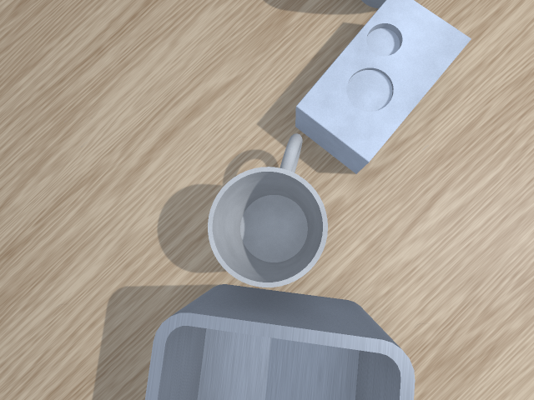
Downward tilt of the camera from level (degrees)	82°
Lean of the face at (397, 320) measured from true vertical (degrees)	90°
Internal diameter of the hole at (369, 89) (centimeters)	4.0 cm
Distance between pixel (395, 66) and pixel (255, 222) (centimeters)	19.0 cm
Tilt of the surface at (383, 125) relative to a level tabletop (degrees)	0°
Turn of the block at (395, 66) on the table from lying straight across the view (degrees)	50°
